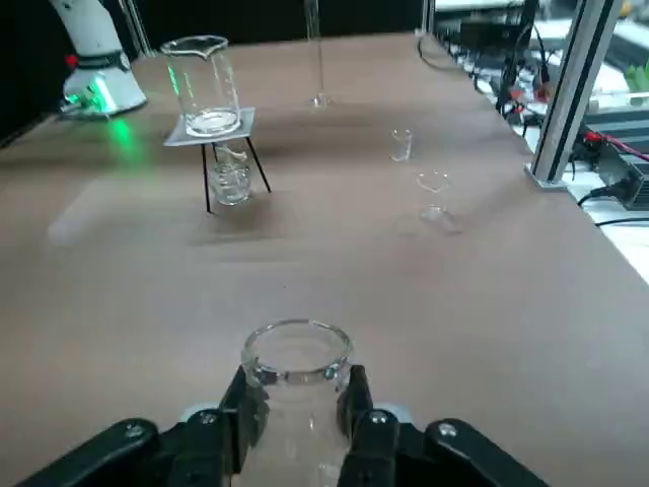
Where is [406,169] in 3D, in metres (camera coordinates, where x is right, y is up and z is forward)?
(0.148, 0.139, 0.725)

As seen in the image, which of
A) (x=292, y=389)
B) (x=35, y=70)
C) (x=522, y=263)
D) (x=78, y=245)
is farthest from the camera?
(x=35, y=70)

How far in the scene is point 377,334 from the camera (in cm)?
44.1

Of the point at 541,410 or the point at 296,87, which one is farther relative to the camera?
the point at 296,87

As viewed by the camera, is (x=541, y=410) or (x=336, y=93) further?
(x=336, y=93)

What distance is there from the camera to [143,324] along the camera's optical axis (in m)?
0.478

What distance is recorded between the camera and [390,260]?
53.7cm

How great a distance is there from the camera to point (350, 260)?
543 millimetres

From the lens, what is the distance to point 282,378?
0.125 meters

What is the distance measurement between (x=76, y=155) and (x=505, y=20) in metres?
1.266

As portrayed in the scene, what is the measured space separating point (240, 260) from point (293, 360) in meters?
0.436

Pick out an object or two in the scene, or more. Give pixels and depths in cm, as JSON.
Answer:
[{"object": "conical flask", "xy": [297, 391], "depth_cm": 12.6}, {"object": "stand", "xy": [186, 137], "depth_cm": 58.6}]

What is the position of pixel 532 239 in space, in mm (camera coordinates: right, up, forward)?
(290, 7, 548)

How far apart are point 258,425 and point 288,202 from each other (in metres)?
0.556

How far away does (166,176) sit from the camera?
77.4 centimetres

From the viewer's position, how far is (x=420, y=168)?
0.725 m

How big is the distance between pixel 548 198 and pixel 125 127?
0.972 meters

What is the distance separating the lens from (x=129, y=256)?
22.98 inches
